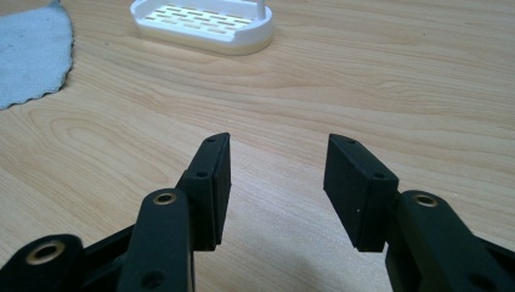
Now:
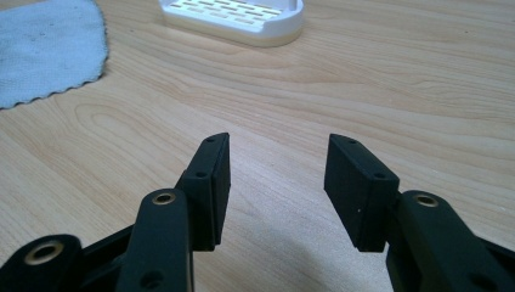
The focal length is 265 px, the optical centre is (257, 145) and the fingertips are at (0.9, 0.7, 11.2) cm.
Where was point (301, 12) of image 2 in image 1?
[271, 21]
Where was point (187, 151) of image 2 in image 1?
[164, 159]
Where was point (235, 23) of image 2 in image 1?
[207, 33]
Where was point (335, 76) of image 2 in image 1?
[305, 80]
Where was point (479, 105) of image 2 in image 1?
[435, 101]
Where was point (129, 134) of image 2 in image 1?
[105, 146]
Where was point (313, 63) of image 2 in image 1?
[284, 69]
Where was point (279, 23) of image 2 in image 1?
[250, 32]
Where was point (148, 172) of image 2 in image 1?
[126, 181]
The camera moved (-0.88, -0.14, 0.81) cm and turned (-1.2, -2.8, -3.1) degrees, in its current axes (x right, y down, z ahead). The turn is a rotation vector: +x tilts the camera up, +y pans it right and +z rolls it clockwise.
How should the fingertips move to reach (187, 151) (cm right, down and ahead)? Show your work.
Match in image 1: (164, 159)
Lens distortion: small
With the camera's turn undone = (164, 159) rotated by (1.2, 2.8, 3.1) degrees = (178, 149)
Disparity in x = 178 - 187 = -9 px, too small to triangulate
Depth ≈ 17.1 cm
Right of the camera = (x - centre x) * depth / focal length = (187 - 257) * 17.1 / 265 = -4.5 cm
Down from the camera = (y - centre y) * depth / focal length = (151 - 145) * 17.1 / 265 = 0.4 cm
Offset = (right, down, depth) - fingertips = (-4.5, 0.4, 17.1) - (0.9, 0.7, 11.2) = (-5.4, -0.3, 5.9) cm
Between the fingers? no
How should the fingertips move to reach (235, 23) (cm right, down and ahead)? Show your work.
Match in image 1: (207, 33)
Lens distortion: small
With the camera's turn undone = (207, 33) rotated by (1.2, 2.8, 3.1) degrees = (226, 25)
Disparity in x = 226 - 235 = -9 px, too small to triangulate
Depth ≈ 24.9 cm
Right of the camera = (x - centre x) * depth / focal length = (235 - 257) * 24.9 / 265 = -2.1 cm
Down from the camera = (y - centre y) * depth / focal length = (23 - 145) * 24.9 / 265 = -11.5 cm
Offset = (right, down, depth) - fingertips = (-2.1, -11.5, 24.9) - (0.9, 0.7, 11.2) = (-3.0, -12.2, 13.7) cm
Between the fingers? no
